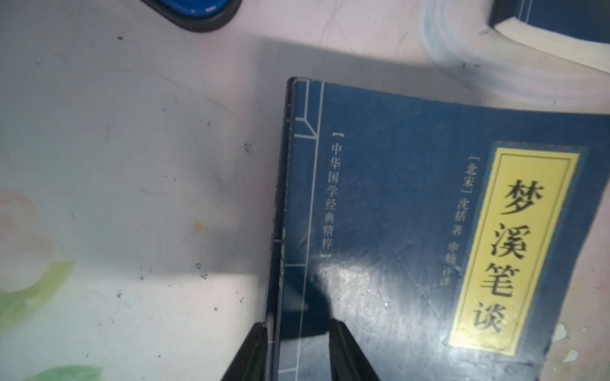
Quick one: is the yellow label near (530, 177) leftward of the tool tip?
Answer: nope
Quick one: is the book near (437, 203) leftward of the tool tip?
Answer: nope
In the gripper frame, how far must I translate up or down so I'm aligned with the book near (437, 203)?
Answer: Moving 4.7cm up aligns it.
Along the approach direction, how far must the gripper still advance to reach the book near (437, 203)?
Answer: About 2.0cm.
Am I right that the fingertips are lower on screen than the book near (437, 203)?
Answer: Yep.
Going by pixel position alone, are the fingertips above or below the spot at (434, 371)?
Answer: In the 2D image, the fingertips are above the spot at (434, 371).
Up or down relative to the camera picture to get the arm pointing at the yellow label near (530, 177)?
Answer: Shift up.
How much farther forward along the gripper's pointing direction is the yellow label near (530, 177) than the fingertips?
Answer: The yellow label near (530, 177): 2.3cm.
